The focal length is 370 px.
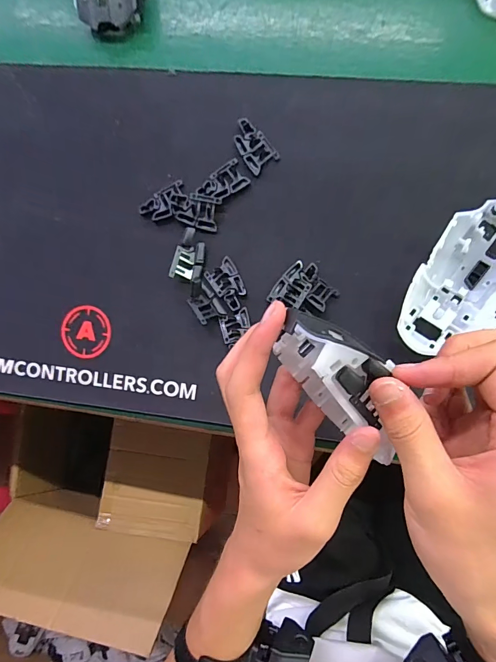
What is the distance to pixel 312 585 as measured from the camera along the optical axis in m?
0.351

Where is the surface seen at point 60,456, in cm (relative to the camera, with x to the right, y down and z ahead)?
(-39.7, 28.4, 75.9)

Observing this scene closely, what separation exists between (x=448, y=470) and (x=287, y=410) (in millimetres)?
105

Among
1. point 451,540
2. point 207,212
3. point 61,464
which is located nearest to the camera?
point 451,540

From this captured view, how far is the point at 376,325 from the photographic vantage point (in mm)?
316

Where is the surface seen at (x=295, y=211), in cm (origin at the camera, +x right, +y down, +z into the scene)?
(4.3, -8.9, 36.0)

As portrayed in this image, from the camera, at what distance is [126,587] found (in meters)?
0.543

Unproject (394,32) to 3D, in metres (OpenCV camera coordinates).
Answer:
(0.128, -0.234, 0.392)

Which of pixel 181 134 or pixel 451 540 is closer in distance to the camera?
pixel 451 540

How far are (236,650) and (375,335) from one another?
26.7cm

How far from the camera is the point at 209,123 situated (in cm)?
38.3

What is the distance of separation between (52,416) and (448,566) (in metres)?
0.780

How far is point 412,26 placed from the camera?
391 mm

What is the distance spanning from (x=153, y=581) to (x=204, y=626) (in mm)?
430

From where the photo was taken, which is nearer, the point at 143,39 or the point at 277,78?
the point at 277,78

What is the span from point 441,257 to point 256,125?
0.621 feet

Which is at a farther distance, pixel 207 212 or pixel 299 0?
pixel 299 0

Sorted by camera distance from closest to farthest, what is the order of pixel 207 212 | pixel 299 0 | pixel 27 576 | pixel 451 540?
pixel 451 540
pixel 207 212
pixel 299 0
pixel 27 576

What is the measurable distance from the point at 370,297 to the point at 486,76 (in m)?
0.204

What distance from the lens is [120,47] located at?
43.6 centimetres

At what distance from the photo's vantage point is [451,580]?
15.4 cm

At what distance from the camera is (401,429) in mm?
170

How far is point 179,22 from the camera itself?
431mm
